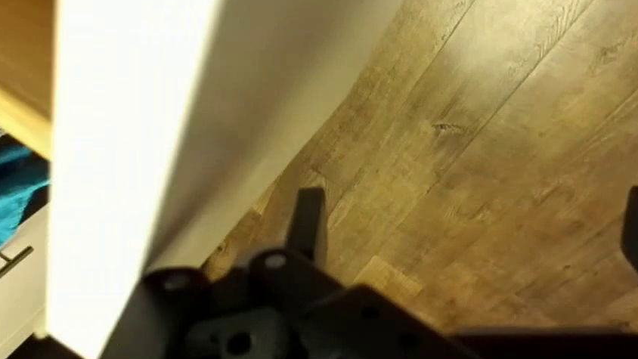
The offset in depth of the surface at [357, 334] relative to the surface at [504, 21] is -79.4 centimeters.
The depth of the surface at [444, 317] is 140.7 centimeters.
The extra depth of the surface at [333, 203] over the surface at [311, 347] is 124.5 centimeters.
